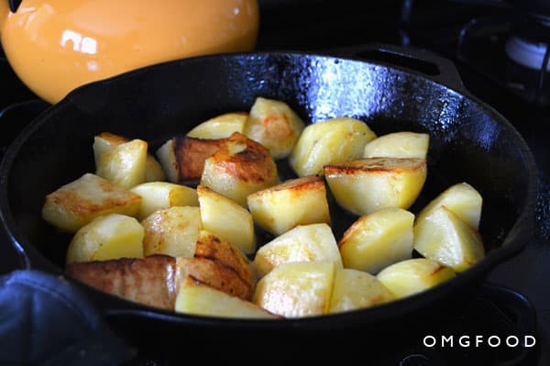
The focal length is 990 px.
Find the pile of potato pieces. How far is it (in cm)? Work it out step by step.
Pixel: (277, 211)
Endpoints: (46, 200), (478, 222)
Apparent size = sqrt((478 - 46)^2 + (222 - 200)^2) = 433 px
Actual size: about 24.0 cm
Distance = focal length * actual size / apparent size = 990 * 24.0 / 433 = 54.9 cm
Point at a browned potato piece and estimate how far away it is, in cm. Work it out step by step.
Pixel: (132, 279)
Endpoints: (66, 270), (178, 285)
Apparent size = sqrt((178 - 66)^2 + (285 - 270)^2) = 113 px
Actual size: about 5.4 cm
Distance = focal length * actual size / apparent size = 990 * 5.4 / 113 = 47.3 cm
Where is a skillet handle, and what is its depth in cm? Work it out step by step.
Pixel: (408, 61)
Endpoints: (329, 49), (459, 75)
Apparent size = sqrt((459 - 329)^2 + (75 - 49)^2) = 133 px
Actual size: about 8.7 cm
Distance = focal length * actual size / apparent size = 990 * 8.7 / 133 = 64.8 cm
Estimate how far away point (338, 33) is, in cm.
82.7
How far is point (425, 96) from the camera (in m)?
0.62
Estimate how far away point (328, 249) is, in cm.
51.2
